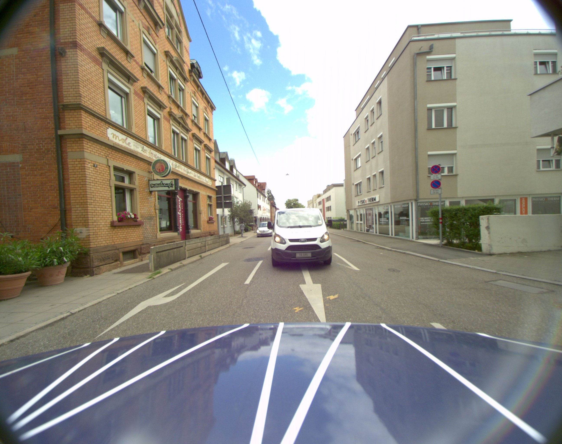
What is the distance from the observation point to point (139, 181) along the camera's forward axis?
326 inches

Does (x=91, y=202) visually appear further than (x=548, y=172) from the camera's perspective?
No

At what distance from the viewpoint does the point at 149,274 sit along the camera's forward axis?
6258 mm

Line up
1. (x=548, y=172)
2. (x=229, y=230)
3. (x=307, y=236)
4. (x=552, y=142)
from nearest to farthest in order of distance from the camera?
(x=307, y=236)
(x=552, y=142)
(x=548, y=172)
(x=229, y=230)

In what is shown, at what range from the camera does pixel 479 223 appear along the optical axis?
7428mm

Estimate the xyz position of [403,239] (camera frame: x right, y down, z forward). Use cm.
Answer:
(808, 102, 1314)

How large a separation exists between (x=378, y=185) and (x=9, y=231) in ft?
63.7

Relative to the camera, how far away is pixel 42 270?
195 inches

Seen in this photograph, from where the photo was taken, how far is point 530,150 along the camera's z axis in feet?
37.3

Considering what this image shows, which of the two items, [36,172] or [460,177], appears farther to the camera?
[460,177]

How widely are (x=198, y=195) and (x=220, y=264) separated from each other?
744 centimetres

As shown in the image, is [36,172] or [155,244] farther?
[155,244]

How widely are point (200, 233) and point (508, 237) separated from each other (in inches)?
602

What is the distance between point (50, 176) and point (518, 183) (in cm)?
2143

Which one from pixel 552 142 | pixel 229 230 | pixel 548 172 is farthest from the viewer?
pixel 229 230

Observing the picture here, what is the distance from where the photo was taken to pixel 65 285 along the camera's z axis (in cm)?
572

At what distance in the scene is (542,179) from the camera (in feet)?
37.4

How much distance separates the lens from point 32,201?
6017 mm

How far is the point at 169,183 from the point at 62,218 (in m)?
3.59

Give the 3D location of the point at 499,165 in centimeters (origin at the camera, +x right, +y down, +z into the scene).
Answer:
(1260, -340, 1146)

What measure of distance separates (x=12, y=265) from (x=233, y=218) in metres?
20.6

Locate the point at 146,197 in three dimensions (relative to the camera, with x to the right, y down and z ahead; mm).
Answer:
(-5958, -1184, 8638)

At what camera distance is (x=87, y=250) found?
6065 mm
